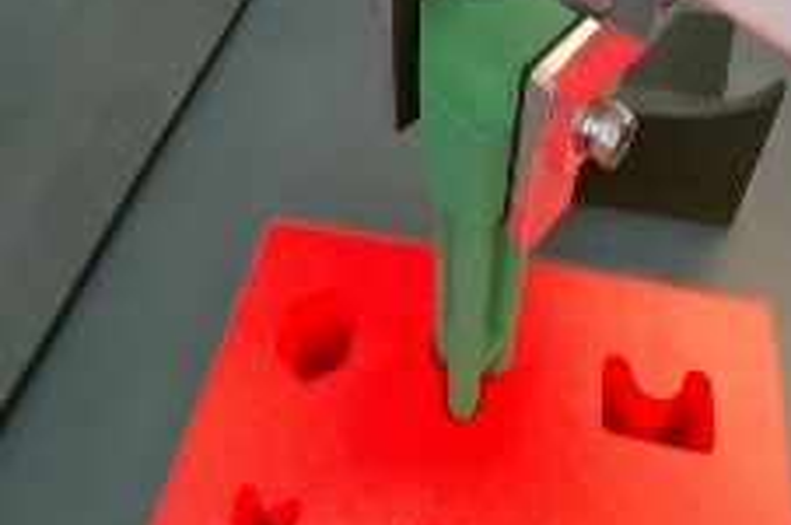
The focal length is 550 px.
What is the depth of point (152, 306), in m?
0.316
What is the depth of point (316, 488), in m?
0.203
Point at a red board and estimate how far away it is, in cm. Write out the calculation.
Pixel: (589, 502)
Edge pixels: (176, 465), (789, 465)
Apparent size = 789 - 176 = 613 px
Actual size ≈ 22.9 cm
Depth = focal length · actual size / apparent size = 550 · 22.9 / 613 = 20.5 cm
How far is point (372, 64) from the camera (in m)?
0.402
